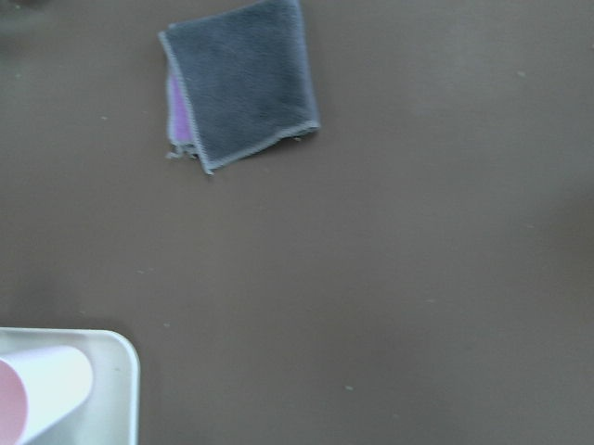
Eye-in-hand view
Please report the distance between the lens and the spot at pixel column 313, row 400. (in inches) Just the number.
13.6
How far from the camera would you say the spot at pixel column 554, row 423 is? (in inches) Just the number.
12.3
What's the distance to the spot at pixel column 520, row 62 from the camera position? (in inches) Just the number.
13.1
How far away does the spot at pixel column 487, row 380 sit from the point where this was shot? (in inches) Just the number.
12.7
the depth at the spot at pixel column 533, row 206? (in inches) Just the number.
12.8
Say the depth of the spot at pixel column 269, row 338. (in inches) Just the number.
14.0
